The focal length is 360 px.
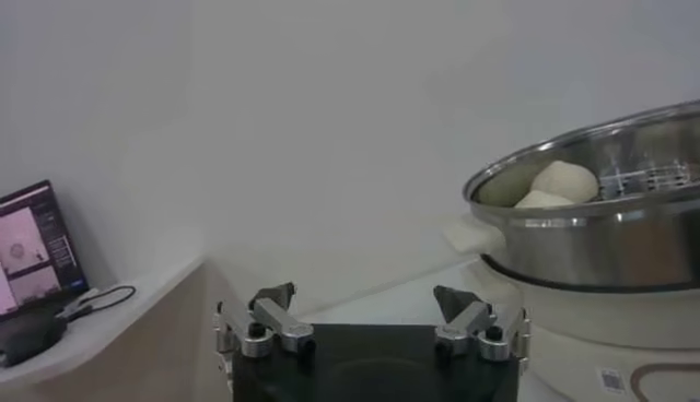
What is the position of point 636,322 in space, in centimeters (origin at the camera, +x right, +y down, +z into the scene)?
(21.9, 9.2, 27.4)

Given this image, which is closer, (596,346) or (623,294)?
(623,294)

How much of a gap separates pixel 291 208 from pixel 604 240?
0.561 metres

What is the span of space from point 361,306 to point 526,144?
0.449 metres

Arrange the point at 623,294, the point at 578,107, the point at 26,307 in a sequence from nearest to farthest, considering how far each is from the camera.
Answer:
the point at 623,294 < the point at 578,107 < the point at 26,307

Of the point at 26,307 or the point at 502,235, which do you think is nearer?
the point at 502,235

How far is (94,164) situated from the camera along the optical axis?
0.731m

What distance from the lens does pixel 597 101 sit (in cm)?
66.0

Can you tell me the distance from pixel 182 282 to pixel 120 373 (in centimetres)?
29.1

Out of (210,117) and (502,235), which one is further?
(210,117)

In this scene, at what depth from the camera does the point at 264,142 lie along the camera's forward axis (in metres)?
0.705

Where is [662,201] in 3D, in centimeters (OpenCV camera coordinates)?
(20.5, -0.1, 23.5)

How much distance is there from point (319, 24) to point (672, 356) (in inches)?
25.98

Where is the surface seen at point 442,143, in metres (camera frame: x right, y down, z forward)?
(0.174, -0.113, 0.691)

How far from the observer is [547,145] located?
1.561ft

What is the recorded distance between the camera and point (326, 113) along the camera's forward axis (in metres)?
0.688

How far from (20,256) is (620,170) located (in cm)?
107.8

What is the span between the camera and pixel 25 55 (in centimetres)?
69.5

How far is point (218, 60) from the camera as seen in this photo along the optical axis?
0.678m

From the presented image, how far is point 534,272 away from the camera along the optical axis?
31.2 cm

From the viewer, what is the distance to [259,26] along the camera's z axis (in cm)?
66.2

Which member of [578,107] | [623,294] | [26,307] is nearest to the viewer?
[623,294]

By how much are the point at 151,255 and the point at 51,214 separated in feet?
0.686
